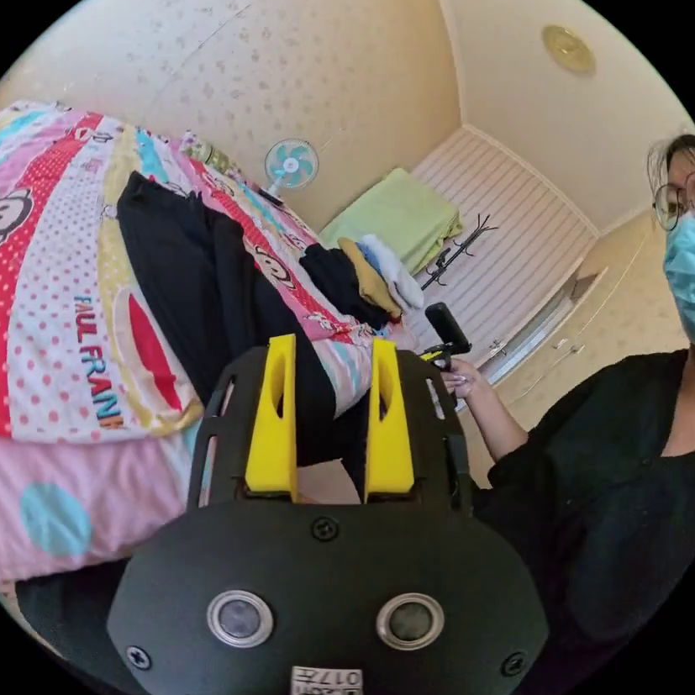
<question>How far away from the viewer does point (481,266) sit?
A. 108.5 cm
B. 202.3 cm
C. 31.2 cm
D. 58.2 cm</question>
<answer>B</answer>
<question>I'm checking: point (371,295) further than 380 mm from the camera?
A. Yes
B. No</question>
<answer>A</answer>
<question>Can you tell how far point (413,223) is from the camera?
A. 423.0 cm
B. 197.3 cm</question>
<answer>B</answer>
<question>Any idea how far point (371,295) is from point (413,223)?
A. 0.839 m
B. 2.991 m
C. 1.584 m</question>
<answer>C</answer>
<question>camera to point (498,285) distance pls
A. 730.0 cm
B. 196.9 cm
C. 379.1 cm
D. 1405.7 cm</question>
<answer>B</answer>
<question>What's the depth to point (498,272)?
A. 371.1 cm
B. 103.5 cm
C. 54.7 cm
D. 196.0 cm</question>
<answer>D</answer>
